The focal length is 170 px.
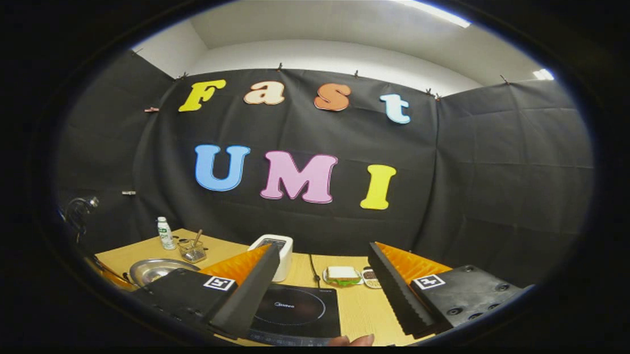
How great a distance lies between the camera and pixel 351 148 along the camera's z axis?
2.781ft

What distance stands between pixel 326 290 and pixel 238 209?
0.638 meters

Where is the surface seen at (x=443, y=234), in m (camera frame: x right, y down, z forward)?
(0.724, 0.354, 0.703)

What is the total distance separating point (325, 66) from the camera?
0.887m

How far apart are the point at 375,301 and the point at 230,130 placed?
3.662 feet

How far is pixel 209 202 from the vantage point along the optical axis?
2.738 ft

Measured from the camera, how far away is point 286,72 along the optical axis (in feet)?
2.807

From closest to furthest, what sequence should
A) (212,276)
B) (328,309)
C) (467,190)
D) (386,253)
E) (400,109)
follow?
(212,276) → (386,253) → (328,309) → (467,190) → (400,109)

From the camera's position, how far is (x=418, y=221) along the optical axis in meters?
0.842

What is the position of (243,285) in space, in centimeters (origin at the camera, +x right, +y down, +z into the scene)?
(-4.1, 6.7, 7.0)

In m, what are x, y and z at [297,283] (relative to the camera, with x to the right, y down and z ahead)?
(-0.066, 0.425, 0.489)

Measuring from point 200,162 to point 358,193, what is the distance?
0.899m

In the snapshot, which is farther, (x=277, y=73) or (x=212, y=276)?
(x=277, y=73)

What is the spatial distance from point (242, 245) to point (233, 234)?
0.113 m

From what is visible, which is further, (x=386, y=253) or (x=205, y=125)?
(x=205, y=125)

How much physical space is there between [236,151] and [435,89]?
56.63 inches

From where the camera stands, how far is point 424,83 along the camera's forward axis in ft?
2.774

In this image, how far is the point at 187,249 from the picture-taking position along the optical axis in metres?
0.458

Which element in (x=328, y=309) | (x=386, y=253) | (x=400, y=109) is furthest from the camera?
(x=400, y=109)

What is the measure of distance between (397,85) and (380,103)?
23.7 cm

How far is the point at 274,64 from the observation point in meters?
0.889

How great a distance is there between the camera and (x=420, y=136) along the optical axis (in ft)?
2.763

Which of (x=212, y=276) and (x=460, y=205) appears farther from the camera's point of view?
(x=460, y=205)
